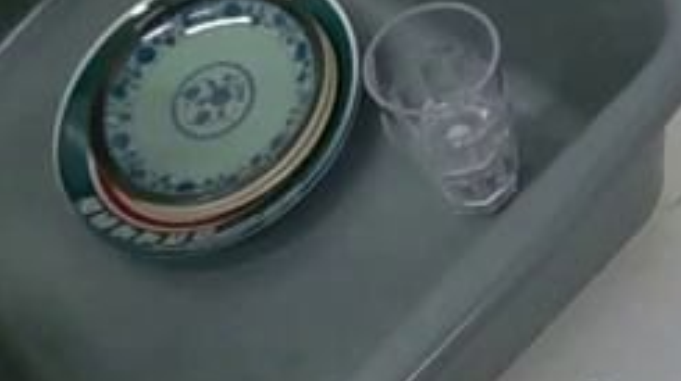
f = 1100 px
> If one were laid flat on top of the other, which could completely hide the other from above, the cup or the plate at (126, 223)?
the plate
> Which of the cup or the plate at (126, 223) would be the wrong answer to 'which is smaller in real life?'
the plate
